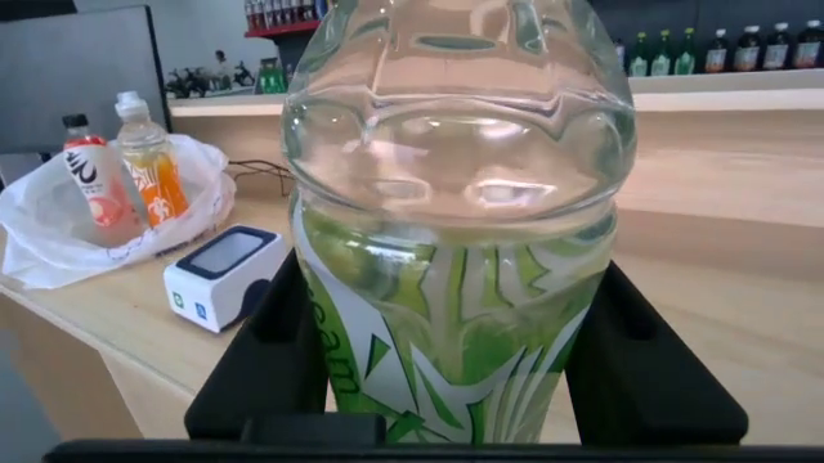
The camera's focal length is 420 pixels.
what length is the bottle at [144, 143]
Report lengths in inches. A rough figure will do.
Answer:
7 inches
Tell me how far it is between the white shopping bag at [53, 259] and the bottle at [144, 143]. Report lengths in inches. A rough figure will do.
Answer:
9 inches
